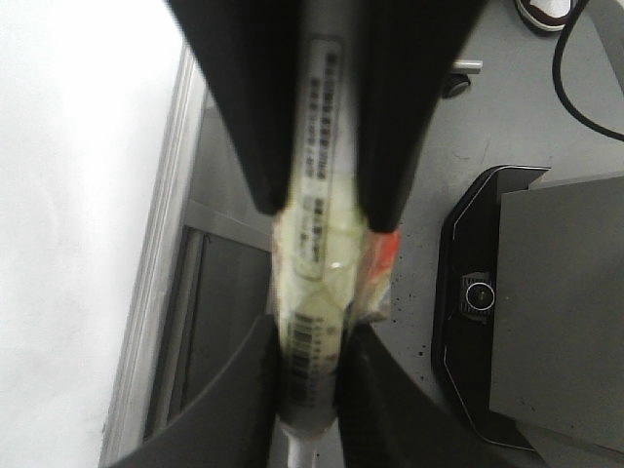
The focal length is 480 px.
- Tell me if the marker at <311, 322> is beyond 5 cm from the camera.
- Yes
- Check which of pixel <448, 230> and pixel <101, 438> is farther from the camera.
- Pixel <448, 230>
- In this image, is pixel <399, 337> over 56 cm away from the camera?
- Yes
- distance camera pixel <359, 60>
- 7.5 cm
